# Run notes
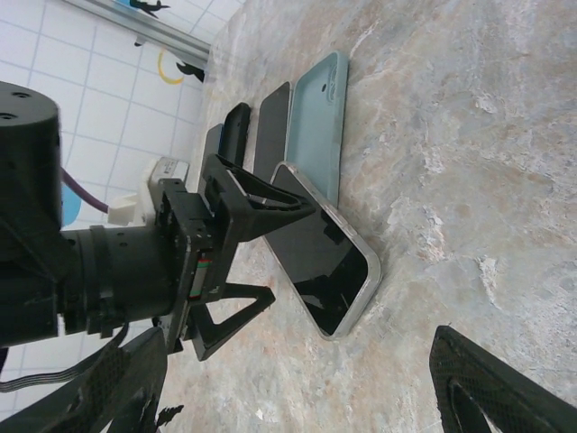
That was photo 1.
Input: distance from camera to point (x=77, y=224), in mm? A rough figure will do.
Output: 657mm.
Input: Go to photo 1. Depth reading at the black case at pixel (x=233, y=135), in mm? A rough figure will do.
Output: 497mm.
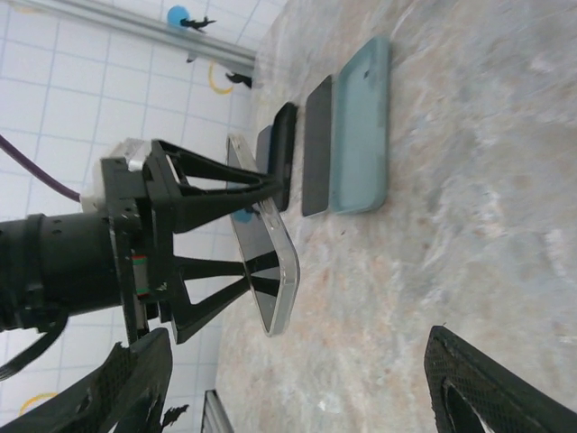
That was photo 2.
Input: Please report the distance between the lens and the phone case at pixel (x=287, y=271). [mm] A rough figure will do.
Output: 188mm.
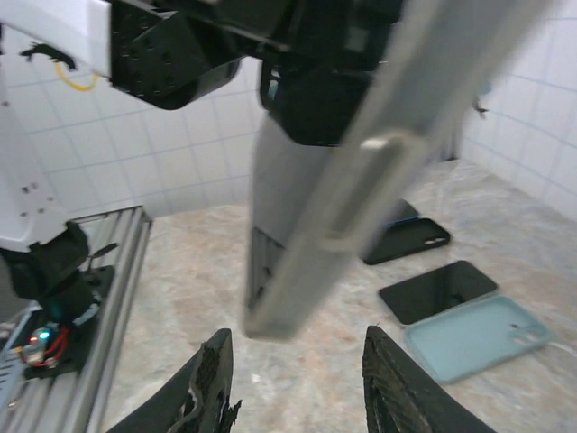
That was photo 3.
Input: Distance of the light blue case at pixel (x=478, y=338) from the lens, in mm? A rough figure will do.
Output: 397mm.
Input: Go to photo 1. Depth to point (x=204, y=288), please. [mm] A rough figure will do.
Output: 202mm.
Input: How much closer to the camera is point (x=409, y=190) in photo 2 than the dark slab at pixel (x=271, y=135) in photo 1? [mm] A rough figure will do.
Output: 130mm.
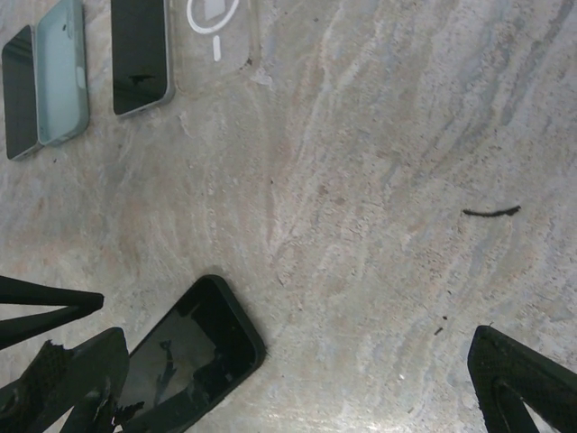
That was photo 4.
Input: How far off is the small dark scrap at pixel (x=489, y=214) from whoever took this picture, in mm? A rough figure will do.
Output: 178mm.
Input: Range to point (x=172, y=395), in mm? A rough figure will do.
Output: 256mm.
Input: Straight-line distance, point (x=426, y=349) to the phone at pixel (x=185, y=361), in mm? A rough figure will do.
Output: 165mm.
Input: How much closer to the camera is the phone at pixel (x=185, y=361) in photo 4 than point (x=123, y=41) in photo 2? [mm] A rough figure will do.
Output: 453mm.
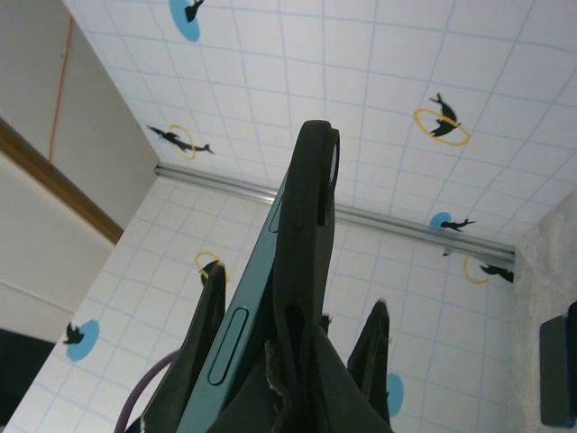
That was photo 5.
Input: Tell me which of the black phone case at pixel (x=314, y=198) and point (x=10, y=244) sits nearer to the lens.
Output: The black phone case at pixel (x=314, y=198).
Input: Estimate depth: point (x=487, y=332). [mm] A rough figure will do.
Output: 751mm.
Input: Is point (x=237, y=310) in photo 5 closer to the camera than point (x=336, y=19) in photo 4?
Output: Yes.
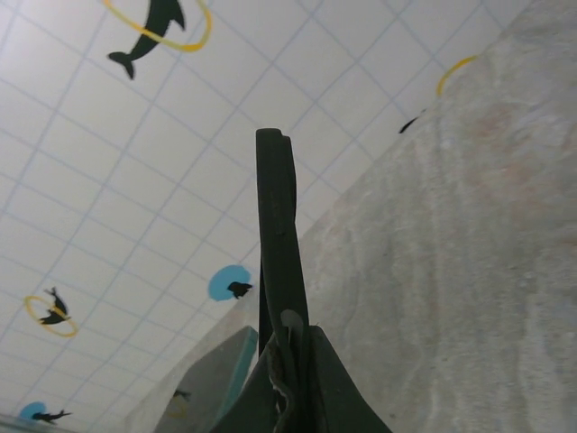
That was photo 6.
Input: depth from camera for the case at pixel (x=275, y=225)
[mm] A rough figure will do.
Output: 96mm.
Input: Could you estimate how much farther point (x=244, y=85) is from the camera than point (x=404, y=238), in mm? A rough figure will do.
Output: 82mm.
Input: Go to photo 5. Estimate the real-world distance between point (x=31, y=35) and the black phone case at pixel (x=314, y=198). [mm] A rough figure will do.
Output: 1966mm.
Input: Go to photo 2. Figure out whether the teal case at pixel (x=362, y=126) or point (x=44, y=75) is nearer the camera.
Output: The teal case at pixel (x=362, y=126).
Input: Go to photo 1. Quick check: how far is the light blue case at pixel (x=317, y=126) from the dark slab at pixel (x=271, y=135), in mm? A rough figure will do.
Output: 76mm.
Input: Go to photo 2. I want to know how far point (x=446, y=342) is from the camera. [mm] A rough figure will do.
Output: 82mm.
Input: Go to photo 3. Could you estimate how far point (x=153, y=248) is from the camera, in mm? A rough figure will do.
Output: 634mm.
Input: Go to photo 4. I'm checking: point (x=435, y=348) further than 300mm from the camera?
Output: No.
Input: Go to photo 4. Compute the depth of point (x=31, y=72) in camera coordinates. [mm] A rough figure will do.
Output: 388mm.
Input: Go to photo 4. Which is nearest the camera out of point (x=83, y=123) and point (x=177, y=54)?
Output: Point (x=177, y=54).
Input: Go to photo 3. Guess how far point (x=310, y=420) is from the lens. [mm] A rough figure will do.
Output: 344mm.
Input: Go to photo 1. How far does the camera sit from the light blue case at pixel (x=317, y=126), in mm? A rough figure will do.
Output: 320mm.
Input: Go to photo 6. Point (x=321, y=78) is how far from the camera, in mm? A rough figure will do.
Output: 456mm.
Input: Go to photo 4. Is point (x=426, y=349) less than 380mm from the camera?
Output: Yes.
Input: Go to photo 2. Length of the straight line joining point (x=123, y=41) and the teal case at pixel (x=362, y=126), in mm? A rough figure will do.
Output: 623mm.
